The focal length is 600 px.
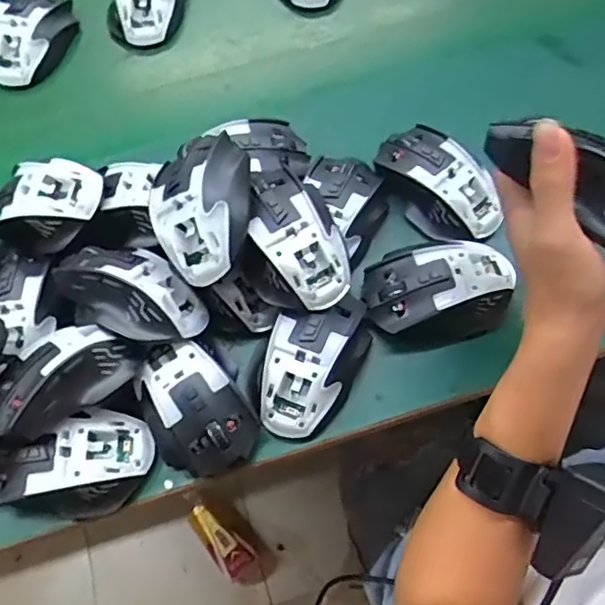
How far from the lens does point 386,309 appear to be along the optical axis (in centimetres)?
45.1

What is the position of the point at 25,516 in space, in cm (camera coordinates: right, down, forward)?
(-19.6, 15.2, 42.4)

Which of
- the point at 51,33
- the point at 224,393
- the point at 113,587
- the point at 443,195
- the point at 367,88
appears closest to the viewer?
the point at 224,393

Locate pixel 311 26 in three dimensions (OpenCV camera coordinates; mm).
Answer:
(9, -286, 621)

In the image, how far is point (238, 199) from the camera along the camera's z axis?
0.430 metres

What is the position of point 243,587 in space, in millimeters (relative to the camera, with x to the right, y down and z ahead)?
(-109, 529, 1110)

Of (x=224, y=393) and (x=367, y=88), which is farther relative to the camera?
(x=367, y=88)

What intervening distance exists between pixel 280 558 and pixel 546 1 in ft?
3.231

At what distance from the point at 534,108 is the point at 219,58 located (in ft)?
1.209

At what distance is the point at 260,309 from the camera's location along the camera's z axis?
1.519ft

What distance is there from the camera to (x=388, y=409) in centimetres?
44.5

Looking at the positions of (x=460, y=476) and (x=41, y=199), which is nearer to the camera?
(x=460, y=476)

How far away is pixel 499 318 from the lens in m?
0.458

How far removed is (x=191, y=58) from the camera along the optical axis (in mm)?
614

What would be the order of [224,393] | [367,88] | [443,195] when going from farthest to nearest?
[367,88] > [443,195] > [224,393]

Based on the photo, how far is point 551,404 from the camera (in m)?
0.349

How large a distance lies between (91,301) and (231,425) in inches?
5.28

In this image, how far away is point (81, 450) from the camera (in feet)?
1.327

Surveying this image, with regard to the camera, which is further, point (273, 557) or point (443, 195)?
point (273, 557)

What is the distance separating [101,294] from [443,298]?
0.244m

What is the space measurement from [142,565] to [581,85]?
1.052m

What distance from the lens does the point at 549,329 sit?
0.338m

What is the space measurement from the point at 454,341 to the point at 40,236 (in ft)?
1.081
